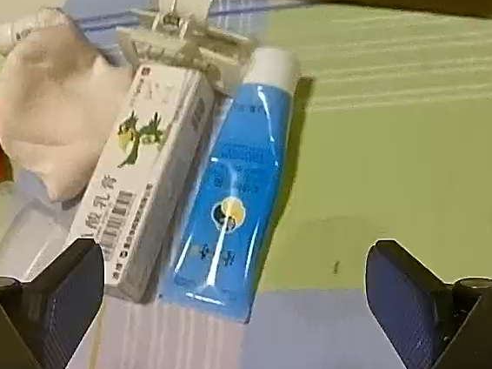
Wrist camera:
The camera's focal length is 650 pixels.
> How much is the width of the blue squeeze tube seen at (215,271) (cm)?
4.1 cm.
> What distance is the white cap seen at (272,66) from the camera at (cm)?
34.4 cm.
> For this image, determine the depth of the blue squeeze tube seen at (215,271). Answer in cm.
31.2 cm.
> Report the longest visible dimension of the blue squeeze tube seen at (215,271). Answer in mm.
141 mm.
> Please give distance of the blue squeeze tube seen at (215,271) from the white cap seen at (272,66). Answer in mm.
110 mm.
